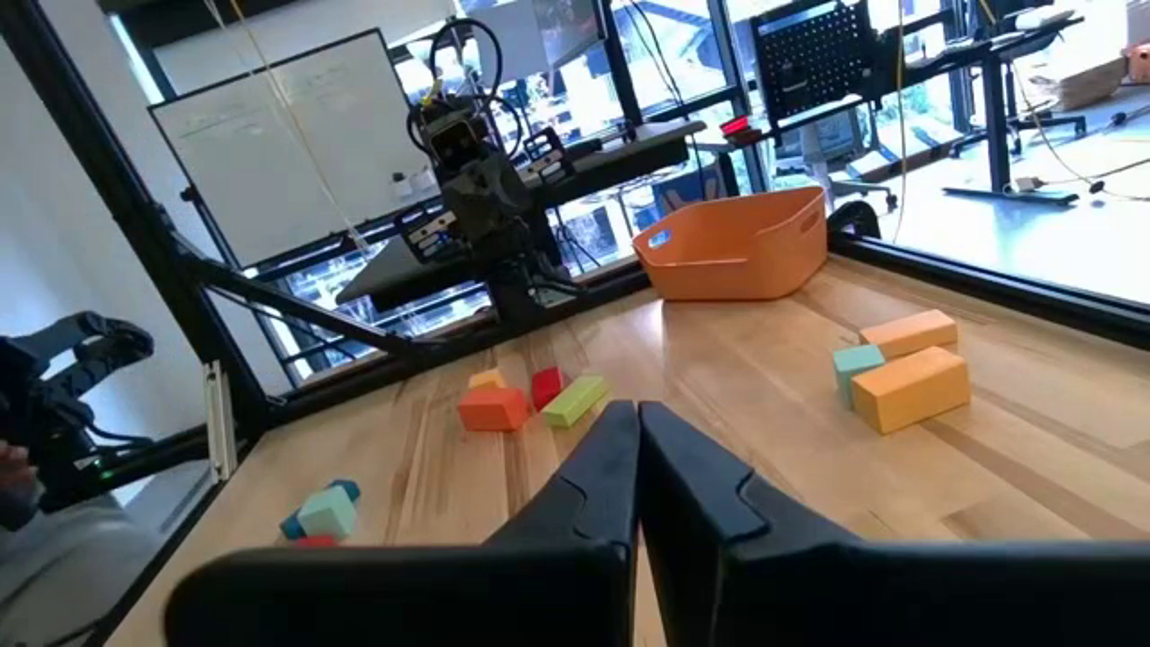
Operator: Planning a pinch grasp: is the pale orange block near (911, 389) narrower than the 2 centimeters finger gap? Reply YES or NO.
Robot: NO
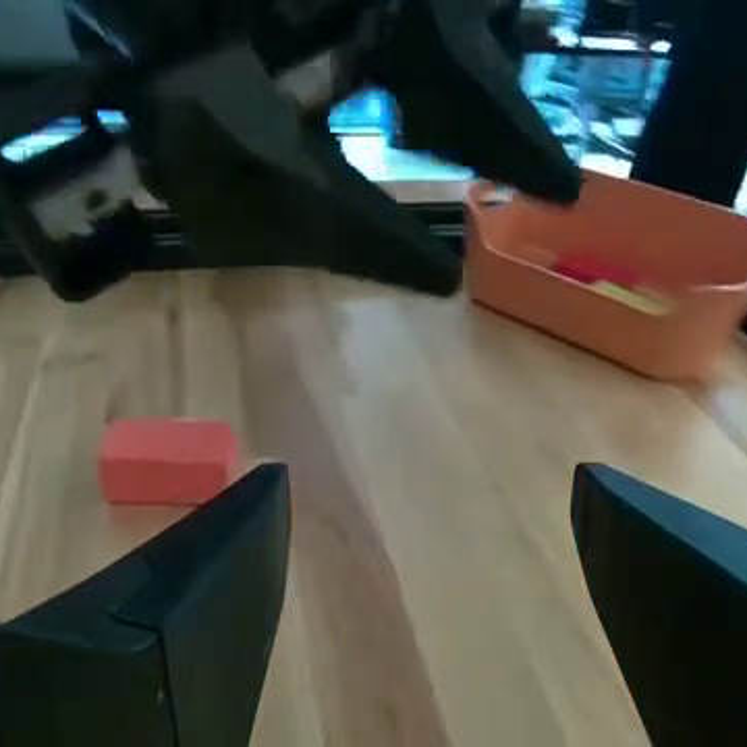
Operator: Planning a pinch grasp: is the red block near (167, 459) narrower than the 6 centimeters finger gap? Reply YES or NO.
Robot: YES
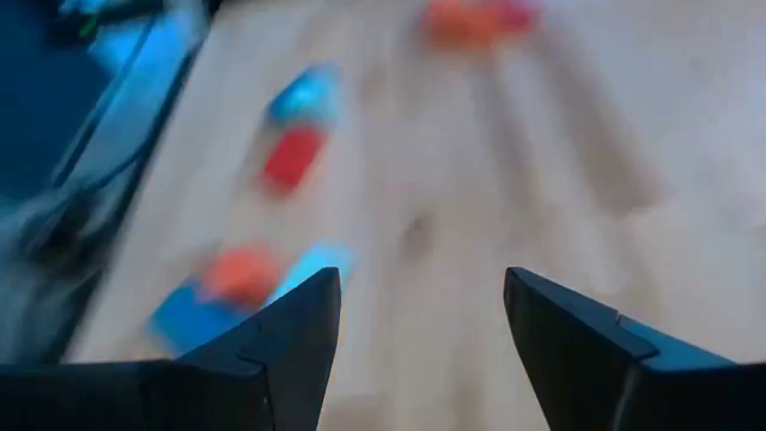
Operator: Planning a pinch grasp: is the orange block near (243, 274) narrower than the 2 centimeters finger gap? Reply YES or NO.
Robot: NO
